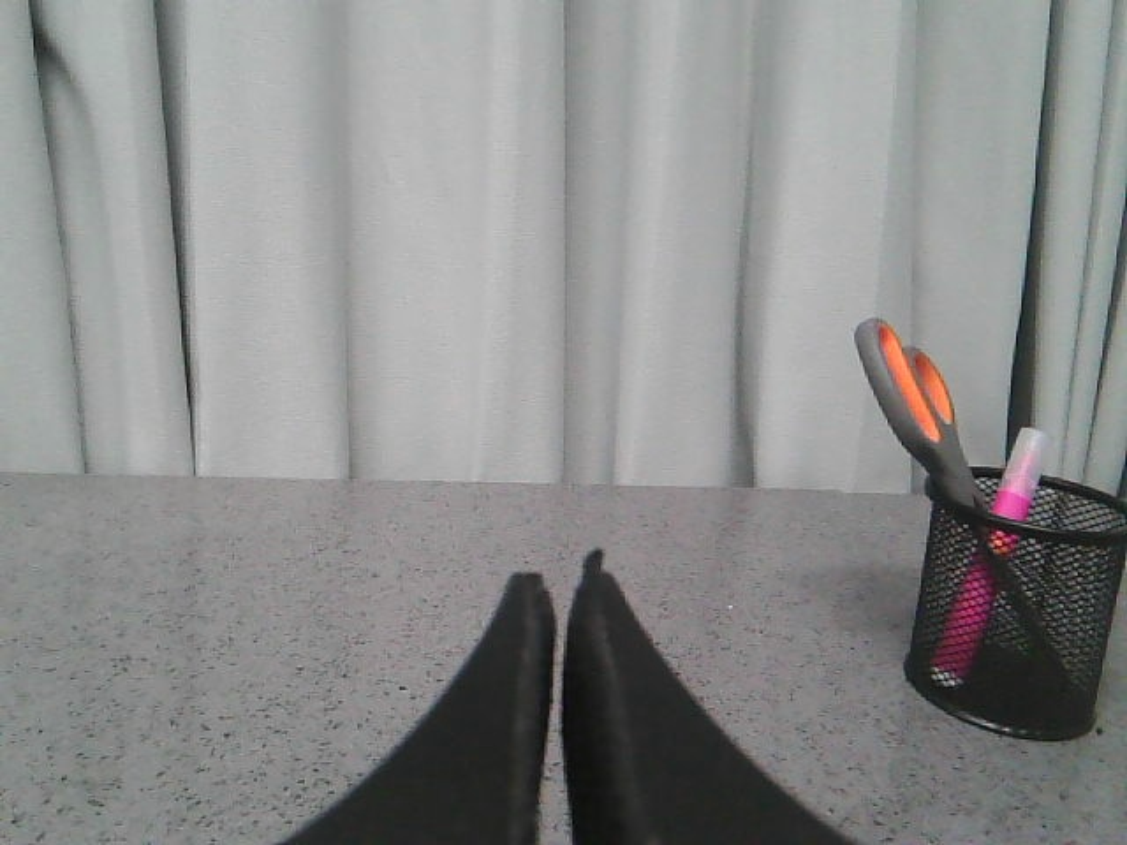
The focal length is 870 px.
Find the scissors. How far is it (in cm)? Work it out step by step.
Location: (906, 379)
Edge pixels: (878, 320), (962, 504)
Size in pixels = √((962 − 878)² + (504 − 320)²) = 202 px
Real size ≈ 9.3 cm
Distance from the camera = focal length × real size / size in pixels = 870 × 9.3 / 202 = 40.1 cm
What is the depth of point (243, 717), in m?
0.355
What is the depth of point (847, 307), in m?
0.652
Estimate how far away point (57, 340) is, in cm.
58.6
